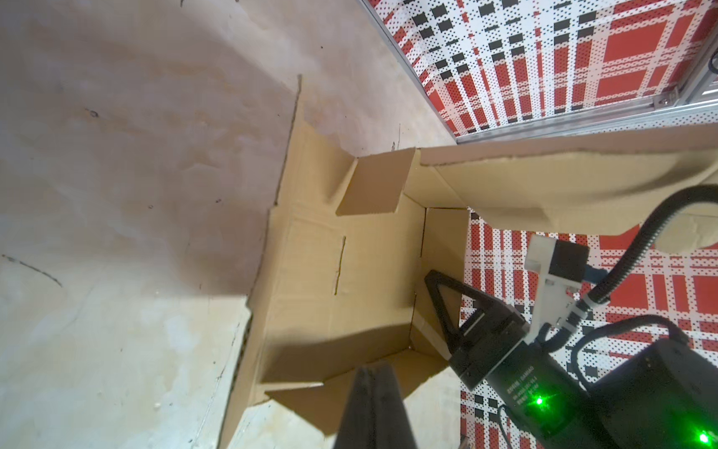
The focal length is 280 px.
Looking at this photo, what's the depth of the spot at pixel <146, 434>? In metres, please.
approx. 0.172 metres
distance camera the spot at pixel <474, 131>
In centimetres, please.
approx. 76.9 centimetres
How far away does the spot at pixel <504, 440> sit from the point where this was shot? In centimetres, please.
approx. 67.5 centimetres
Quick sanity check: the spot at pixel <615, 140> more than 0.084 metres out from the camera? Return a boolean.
true
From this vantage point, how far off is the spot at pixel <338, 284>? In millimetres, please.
approx. 209 millimetres
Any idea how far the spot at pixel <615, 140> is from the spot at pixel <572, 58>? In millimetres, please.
approx. 535 millimetres
